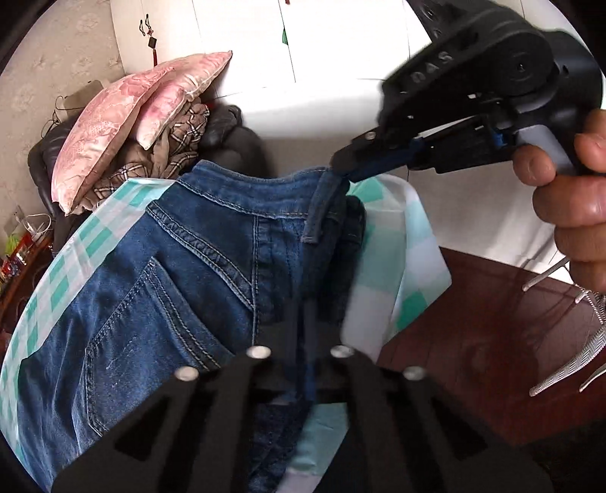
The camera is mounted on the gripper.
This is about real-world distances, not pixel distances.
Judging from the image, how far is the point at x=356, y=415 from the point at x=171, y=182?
36.4 centimetres
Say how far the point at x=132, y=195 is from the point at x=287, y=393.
42.9 centimetres
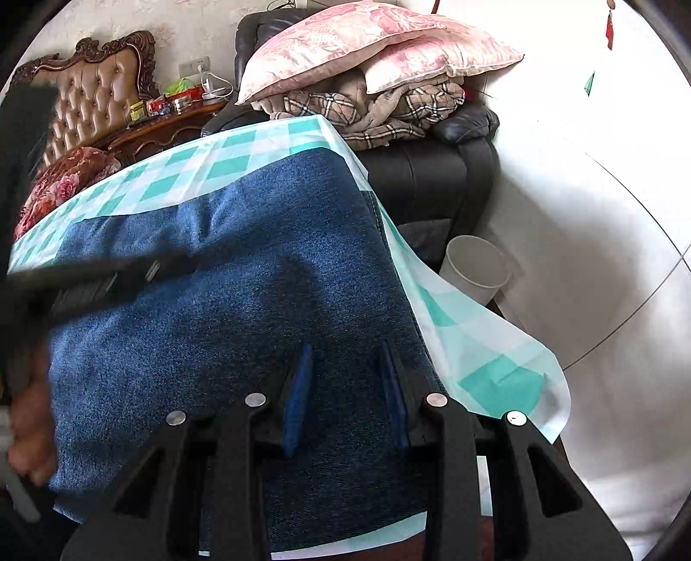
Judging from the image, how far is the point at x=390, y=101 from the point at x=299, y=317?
68.7 centimetres
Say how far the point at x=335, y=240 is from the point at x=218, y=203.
9.4 centimetres
